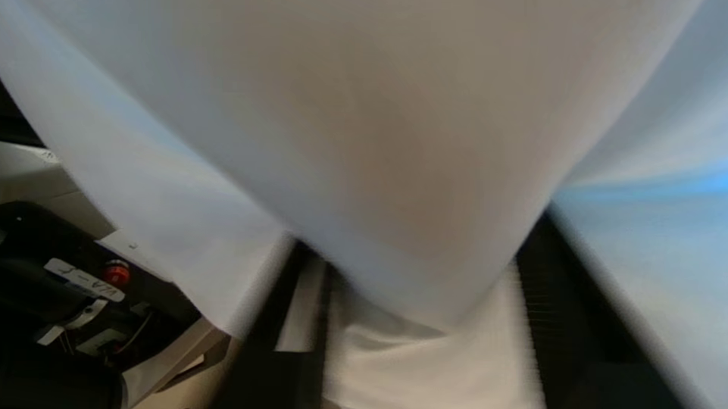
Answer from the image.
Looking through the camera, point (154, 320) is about 69.6 centimeters away.
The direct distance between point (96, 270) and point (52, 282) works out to 6.8 centimeters.
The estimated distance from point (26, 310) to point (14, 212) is 20.9 centimeters.
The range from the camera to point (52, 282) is 54.9 centimeters.
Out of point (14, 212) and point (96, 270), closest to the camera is point (14, 212).
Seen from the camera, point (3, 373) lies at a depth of 43.4 centimeters.
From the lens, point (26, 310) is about 58.5 centimeters away.
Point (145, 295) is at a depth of 56.9 centimeters.
